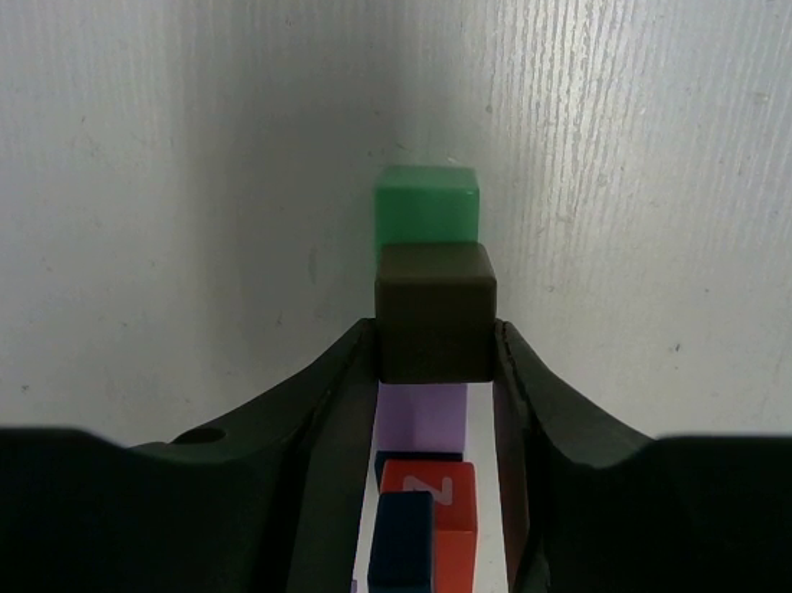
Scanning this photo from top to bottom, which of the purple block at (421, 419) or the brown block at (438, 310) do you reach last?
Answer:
the purple block
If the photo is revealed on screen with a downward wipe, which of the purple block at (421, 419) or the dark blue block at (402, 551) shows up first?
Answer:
the purple block
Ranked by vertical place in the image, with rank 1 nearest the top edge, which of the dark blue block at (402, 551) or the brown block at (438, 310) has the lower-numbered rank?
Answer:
the brown block
